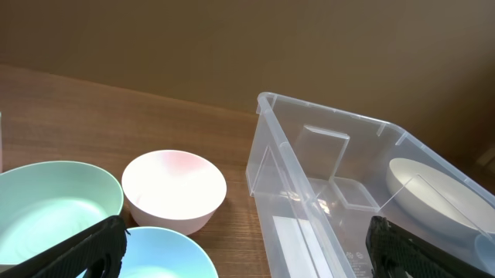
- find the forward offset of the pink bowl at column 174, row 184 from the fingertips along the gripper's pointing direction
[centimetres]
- Approximately 21.0 centimetres.
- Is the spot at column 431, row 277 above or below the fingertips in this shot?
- The spot at column 431, row 277 appears below the fingertips in the shot.
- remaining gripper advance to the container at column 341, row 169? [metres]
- About 0.338 metres.
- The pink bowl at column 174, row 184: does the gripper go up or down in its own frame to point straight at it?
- You'd move down.
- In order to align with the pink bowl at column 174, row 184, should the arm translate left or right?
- I'd say left.
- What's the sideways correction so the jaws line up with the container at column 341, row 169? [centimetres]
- About 17.9 centimetres to the right, I think.
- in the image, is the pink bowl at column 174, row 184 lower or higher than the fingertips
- In the image, the pink bowl at column 174, row 184 appears higher than the fingertips.
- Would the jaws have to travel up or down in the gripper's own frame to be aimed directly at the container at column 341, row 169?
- You'd move down.
